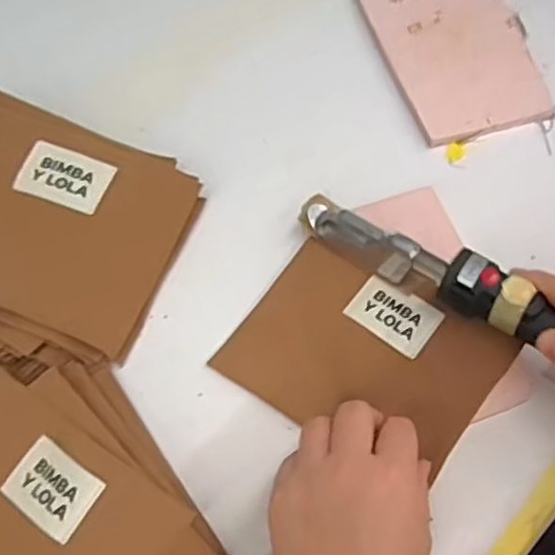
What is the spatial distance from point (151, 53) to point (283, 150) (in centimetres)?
22.9

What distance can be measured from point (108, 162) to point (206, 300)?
117 millimetres

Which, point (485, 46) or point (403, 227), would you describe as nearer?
point (403, 227)

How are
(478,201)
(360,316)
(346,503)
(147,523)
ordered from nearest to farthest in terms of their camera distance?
(346,503) < (147,523) < (360,316) < (478,201)

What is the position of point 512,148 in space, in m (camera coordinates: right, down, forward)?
(0.183, -0.099, 0.495)

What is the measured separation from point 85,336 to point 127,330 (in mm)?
26

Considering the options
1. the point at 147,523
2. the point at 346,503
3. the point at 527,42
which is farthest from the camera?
the point at 527,42

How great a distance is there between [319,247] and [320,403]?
116 millimetres

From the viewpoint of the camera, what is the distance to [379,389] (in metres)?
0.404

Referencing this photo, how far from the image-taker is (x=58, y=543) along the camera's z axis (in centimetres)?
36.9

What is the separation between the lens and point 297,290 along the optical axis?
0.450 m

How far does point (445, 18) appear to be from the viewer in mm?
559

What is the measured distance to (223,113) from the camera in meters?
0.538

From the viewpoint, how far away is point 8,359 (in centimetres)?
43.3

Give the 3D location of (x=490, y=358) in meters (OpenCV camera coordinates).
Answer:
(0.138, 0.052, 0.397)

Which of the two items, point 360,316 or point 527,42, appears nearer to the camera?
point 360,316

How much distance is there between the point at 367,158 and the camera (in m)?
0.504

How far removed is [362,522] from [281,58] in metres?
0.411

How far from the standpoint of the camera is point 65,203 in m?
0.468

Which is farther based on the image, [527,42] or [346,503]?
[527,42]

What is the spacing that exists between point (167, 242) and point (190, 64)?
0.699 ft

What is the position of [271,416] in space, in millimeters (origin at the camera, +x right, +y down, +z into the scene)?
(-3, 92, 415)

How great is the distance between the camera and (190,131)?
52.9cm
